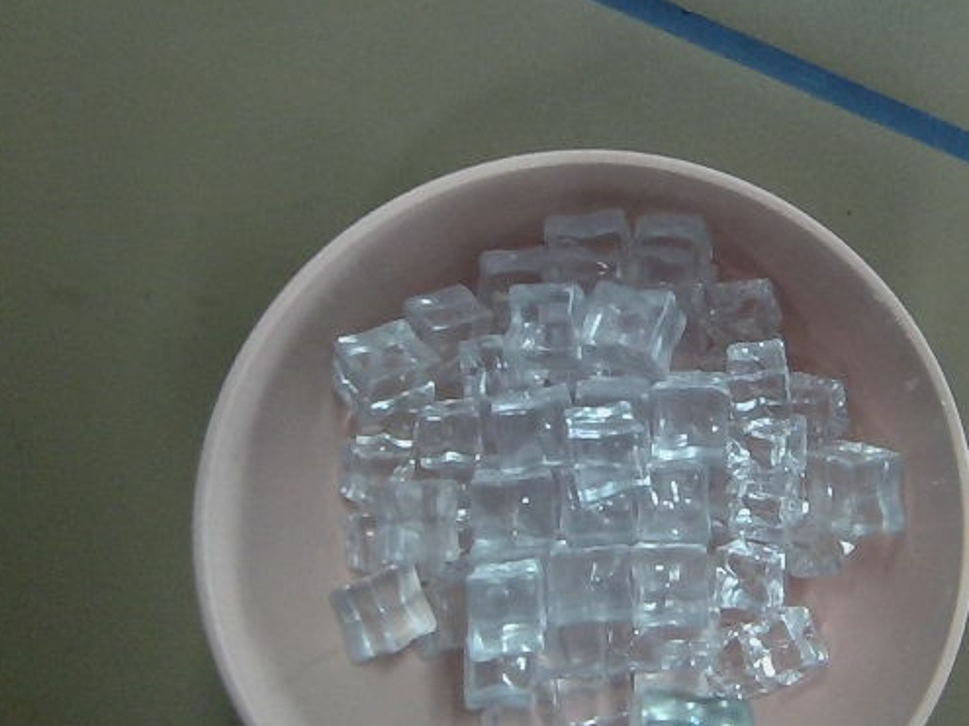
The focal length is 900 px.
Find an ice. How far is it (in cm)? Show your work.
Pixel: (384, 613)
Edges: (344, 629), (423, 596)
Span in pixels = sqrt((423 - 344)^2 + (629 - 596)^2) = 86 px
Real span: about 2.6 cm
Depth = focal length * real span / span in pixels = 900 * 2.6 / 86 = 27.2 cm
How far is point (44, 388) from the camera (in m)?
0.321
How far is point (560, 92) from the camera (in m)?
0.320
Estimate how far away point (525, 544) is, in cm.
27.4
